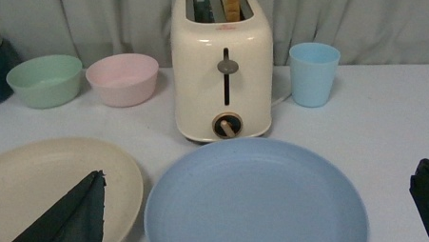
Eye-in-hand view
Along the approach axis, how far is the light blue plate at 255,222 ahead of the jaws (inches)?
Approx. 7.9 in.
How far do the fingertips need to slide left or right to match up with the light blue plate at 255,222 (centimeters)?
3.7 cm right.
